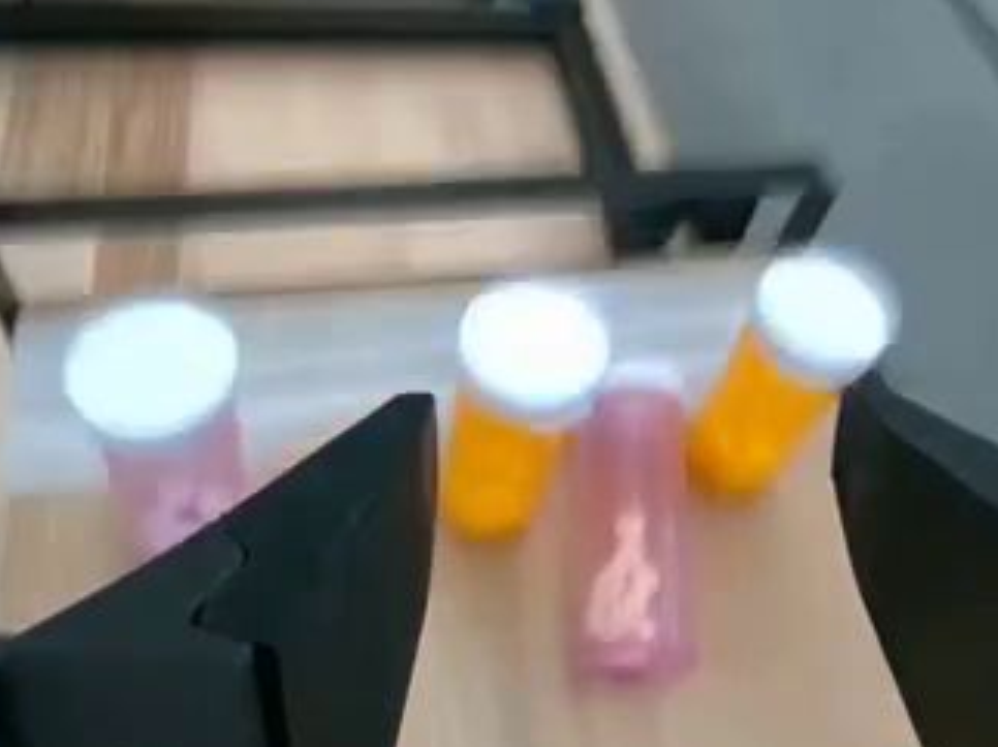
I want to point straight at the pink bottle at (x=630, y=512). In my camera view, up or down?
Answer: down
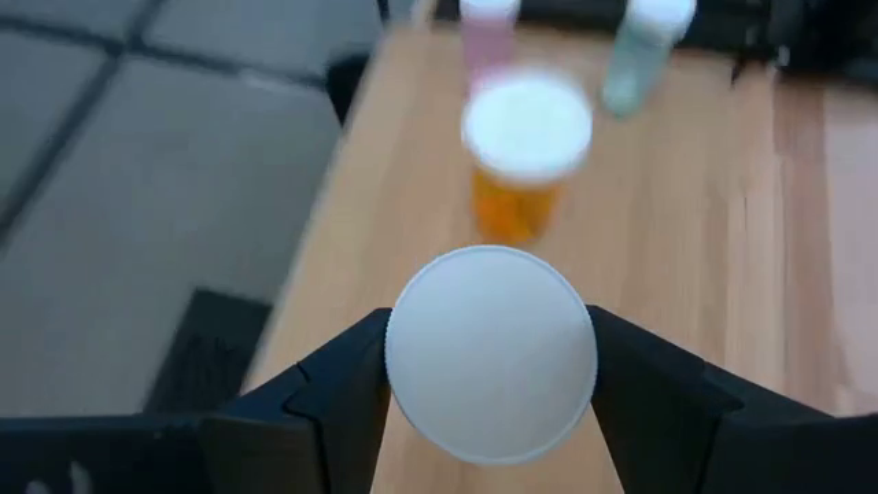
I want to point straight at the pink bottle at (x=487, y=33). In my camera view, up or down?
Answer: up
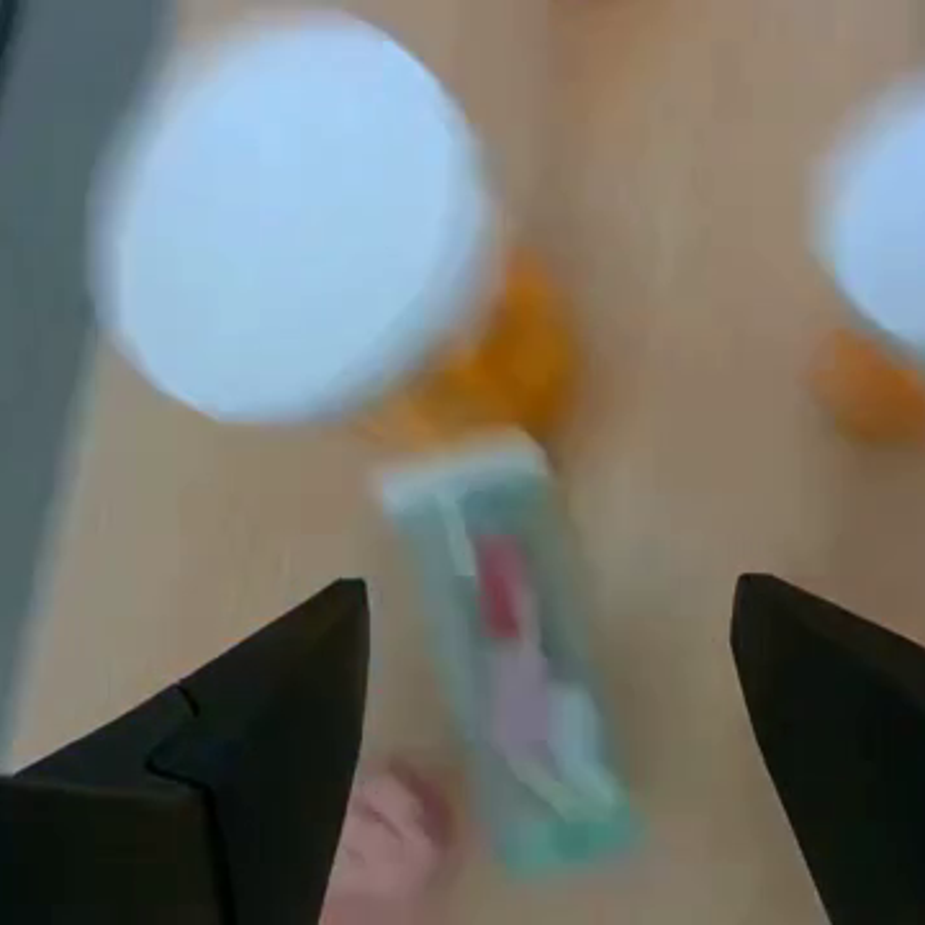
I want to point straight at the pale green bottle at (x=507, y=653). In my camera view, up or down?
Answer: down
